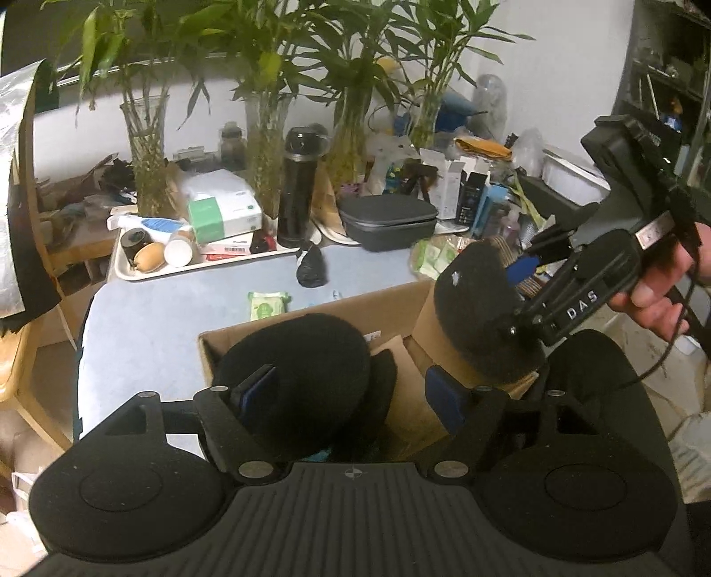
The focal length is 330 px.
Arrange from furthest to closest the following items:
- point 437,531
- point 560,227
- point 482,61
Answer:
point 482,61 > point 560,227 > point 437,531

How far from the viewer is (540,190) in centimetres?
74.4

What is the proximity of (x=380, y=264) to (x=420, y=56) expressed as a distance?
0.570 metres

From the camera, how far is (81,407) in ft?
1.052

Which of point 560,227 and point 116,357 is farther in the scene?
point 116,357

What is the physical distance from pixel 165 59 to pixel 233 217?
0.359 metres

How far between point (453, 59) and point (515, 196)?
1.373 feet

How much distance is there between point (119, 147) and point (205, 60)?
0.662 metres

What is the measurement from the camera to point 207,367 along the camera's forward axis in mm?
234

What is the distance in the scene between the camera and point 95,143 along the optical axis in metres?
0.809

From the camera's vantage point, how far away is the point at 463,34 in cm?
62.9

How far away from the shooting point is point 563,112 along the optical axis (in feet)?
3.387

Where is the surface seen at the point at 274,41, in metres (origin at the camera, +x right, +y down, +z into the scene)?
(-0.147, -0.480, 0.473)

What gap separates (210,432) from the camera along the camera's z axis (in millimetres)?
73

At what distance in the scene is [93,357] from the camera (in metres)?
0.381

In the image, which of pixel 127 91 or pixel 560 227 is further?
pixel 127 91

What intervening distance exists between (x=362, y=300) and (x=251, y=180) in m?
0.504

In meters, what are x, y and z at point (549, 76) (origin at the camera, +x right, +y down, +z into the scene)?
(0.858, -0.961, 1.007)

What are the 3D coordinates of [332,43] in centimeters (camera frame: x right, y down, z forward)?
(-4.8, -59.4, 60.9)

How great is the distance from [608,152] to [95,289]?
3.751ft

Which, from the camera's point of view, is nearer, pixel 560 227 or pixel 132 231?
pixel 560 227

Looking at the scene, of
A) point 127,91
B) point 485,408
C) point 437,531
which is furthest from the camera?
point 127,91

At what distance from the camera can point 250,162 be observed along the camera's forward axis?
667 millimetres
